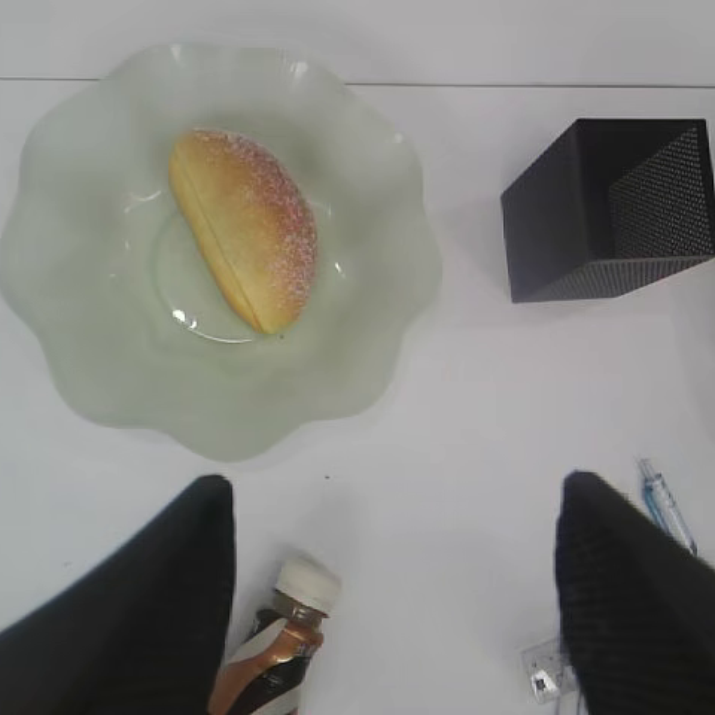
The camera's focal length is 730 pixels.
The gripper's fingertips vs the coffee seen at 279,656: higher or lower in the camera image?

Higher

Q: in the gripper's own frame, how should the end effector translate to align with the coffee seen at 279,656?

Left: 5 centimetres; down: 20 centimetres

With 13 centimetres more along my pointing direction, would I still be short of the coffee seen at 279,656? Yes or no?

Yes

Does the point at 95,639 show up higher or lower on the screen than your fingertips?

Lower

